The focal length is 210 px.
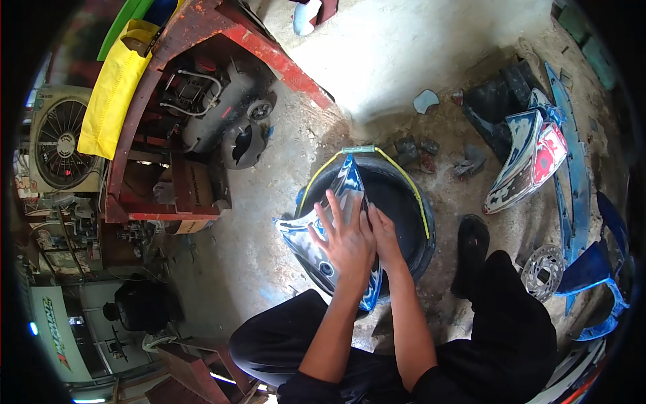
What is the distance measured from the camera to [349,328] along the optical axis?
0.31 m

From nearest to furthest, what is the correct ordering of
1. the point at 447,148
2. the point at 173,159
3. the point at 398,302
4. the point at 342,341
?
the point at 342,341
the point at 398,302
the point at 447,148
the point at 173,159

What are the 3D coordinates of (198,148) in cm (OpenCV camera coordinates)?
(-61.8, -29.0, 82.9)

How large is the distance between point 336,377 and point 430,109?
2.498 ft

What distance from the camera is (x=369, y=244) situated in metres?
0.37

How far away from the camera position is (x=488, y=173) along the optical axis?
507mm

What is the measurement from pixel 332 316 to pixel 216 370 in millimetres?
1700

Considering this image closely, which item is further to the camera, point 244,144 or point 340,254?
point 244,144

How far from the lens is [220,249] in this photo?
3.449ft

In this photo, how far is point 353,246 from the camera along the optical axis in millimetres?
354

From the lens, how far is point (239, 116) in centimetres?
82.7

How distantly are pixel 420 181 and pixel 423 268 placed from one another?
0.33 m

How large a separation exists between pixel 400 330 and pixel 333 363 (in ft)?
0.47

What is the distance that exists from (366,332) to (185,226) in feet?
3.08

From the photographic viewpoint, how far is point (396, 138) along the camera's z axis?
0.64m

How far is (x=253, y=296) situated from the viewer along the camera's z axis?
3.134 feet

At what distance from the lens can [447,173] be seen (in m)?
0.57

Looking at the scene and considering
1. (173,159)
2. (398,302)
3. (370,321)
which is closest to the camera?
(398,302)

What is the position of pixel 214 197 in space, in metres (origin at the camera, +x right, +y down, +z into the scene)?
(-0.613, -0.064, 1.020)

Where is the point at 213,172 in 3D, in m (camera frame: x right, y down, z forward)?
(-0.627, -0.201, 1.018)

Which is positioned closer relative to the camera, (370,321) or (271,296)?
(370,321)

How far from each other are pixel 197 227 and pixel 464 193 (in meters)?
1.17
